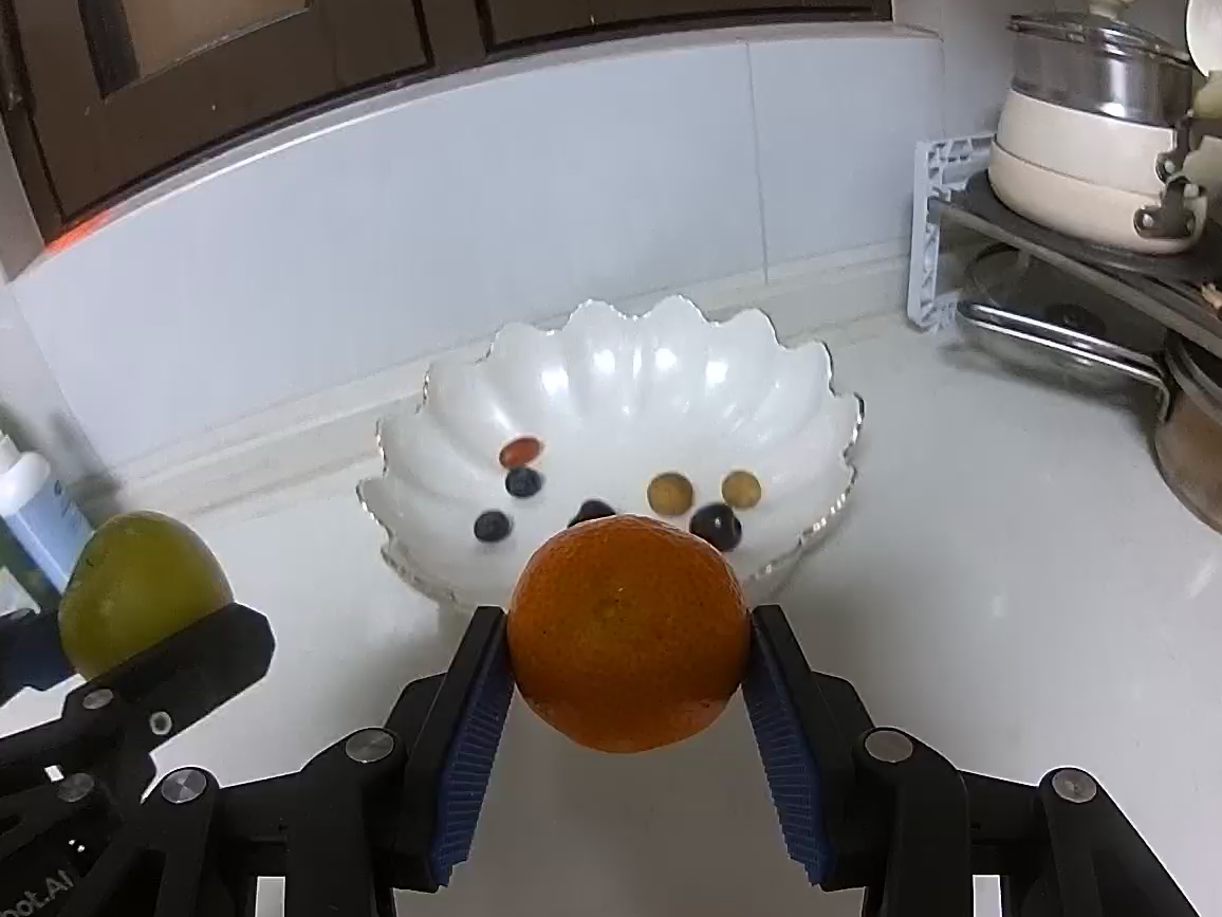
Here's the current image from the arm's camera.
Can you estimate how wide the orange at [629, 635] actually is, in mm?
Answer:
Roughly 42 mm
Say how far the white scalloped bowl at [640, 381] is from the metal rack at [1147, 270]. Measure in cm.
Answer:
Roughly 36.0 cm
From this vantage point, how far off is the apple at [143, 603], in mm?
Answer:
Roughly 107 mm
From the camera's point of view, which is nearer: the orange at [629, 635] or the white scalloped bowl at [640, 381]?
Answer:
The orange
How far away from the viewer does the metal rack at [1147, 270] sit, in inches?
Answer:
Roughly 11.7 in
